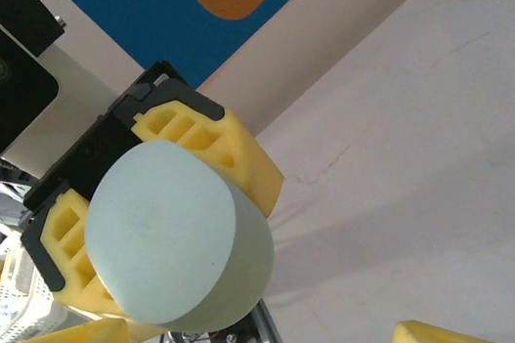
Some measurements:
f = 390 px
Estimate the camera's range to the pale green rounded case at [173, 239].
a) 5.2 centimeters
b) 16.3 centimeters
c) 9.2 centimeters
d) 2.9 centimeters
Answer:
c)
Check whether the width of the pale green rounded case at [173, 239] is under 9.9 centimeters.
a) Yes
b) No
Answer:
a)
